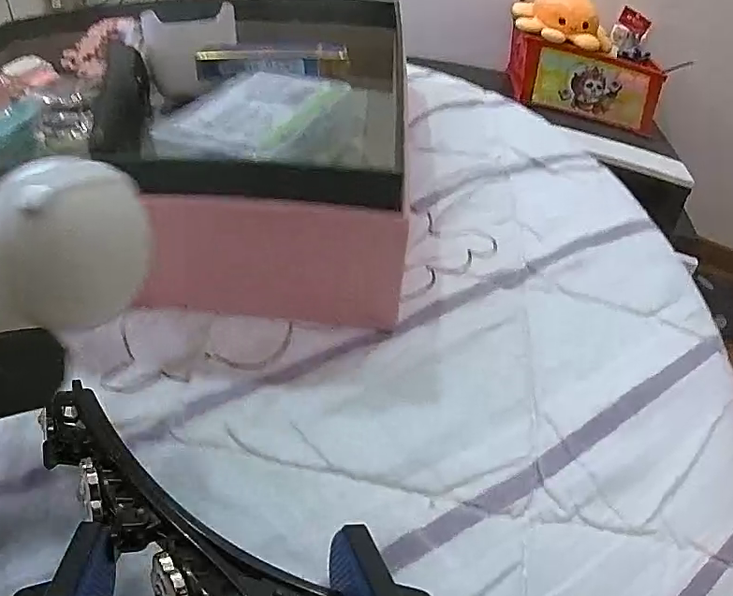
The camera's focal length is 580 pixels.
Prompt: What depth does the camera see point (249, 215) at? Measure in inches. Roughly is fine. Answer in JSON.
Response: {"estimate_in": 7}

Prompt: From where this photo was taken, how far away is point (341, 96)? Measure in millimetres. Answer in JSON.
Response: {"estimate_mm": 257}

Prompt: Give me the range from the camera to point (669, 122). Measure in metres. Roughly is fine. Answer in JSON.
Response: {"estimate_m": 1.34}

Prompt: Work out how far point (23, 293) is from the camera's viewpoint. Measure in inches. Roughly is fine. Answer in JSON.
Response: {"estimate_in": 4}

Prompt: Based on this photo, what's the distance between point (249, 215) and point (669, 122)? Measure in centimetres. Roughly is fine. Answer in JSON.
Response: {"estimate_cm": 153}

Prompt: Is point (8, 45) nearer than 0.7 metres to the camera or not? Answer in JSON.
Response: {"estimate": true}

